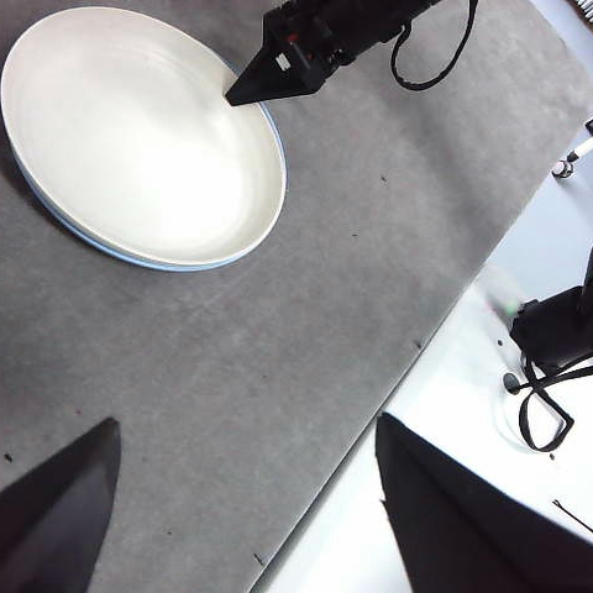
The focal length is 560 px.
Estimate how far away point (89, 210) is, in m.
0.37
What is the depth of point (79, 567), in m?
0.10
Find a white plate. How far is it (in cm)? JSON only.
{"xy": [164, 176], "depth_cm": 41.2}
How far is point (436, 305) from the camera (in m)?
0.50
